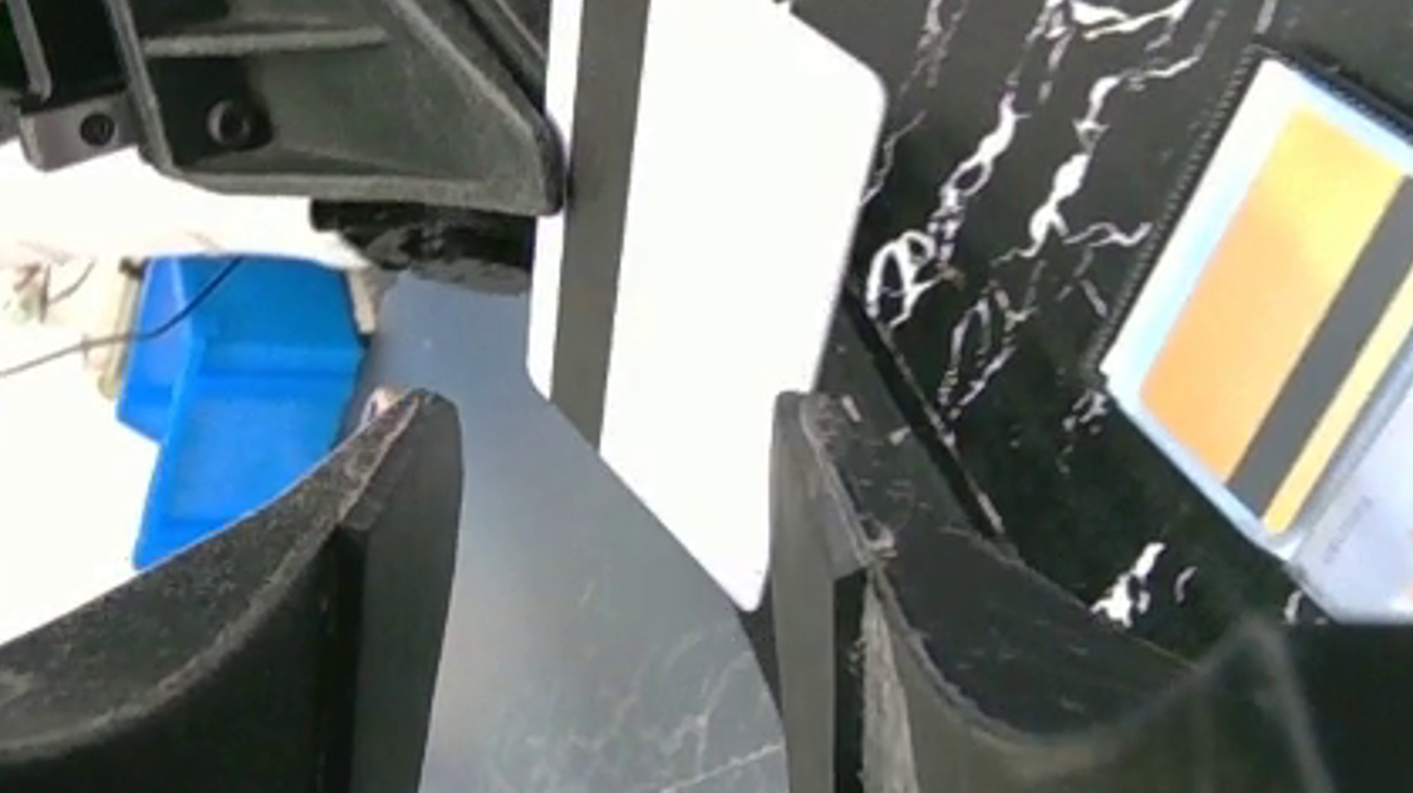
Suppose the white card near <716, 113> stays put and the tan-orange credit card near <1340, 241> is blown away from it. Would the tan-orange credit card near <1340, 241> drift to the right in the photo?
yes
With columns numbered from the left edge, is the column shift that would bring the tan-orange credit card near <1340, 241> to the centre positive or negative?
negative
